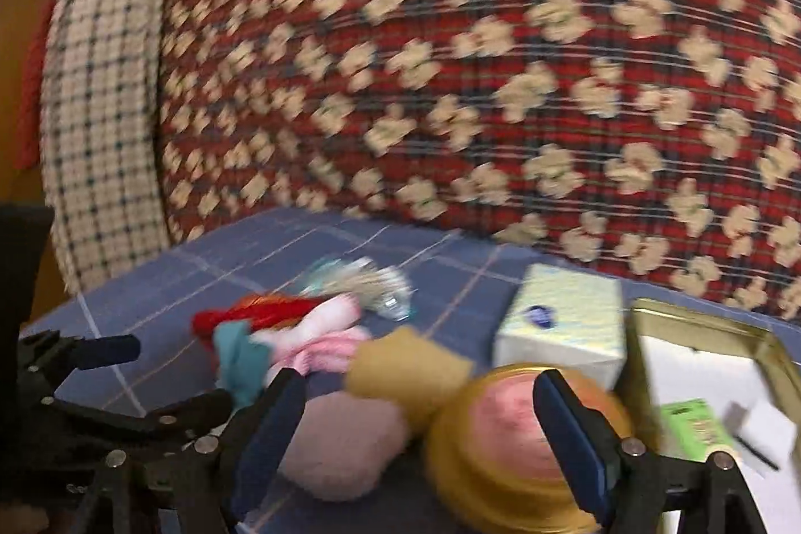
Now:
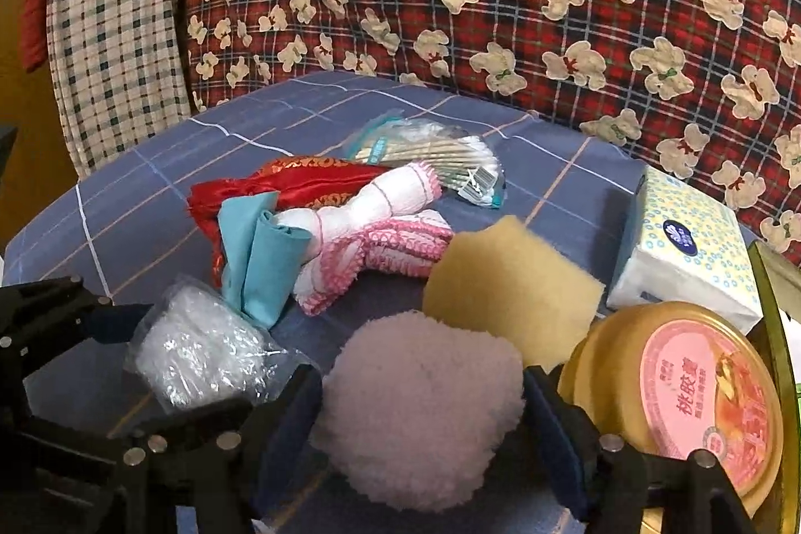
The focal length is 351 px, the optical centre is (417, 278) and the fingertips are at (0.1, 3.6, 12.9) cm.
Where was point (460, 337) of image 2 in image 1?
[364, 404]
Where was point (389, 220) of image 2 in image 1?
[325, 335]
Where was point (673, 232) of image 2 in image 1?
[535, 314]
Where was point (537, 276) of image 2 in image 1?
[420, 363]
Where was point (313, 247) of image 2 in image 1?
[275, 356]
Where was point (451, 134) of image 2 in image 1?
[373, 268]
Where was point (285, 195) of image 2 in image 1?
[256, 321]
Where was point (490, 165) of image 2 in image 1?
[403, 288]
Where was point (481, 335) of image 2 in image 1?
[378, 401]
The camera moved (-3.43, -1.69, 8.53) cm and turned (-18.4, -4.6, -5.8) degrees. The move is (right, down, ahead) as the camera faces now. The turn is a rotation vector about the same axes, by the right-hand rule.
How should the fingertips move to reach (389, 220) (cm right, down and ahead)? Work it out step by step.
In image 1: (325, 335)
Lens distortion: too large to triangulate
Depth ≈ 17.2 cm
Right of the camera = (x - centre x) * depth / focal length = (389 - 417) * 17.2 / 351 = -1.4 cm
Down from the camera = (y - centre y) * depth / focal length = (220 - 278) * 17.2 / 351 = -2.8 cm
Offset = (right, down, depth) - fingertips = (-1.4, -2.8, 17.2) - (0.1, 3.6, 12.9) = (-1.5, -6.4, 4.3) cm
Between the fingers? no
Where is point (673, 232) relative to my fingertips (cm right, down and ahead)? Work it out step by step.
In image 1: (535, 314)
Lens distortion: too large to triangulate
Depth ≈ 15.7 cm
Right of the camera ≈ 14.3 cm
Down from the camera ≈ -2.6 cm
Offset = (right, down, depth) - fingertips = (14.3, -2.6, 15.7) - (0.1, 3.6, 12.9) = (14.2, -6.2, 2.8) cm
Between the fingers? no
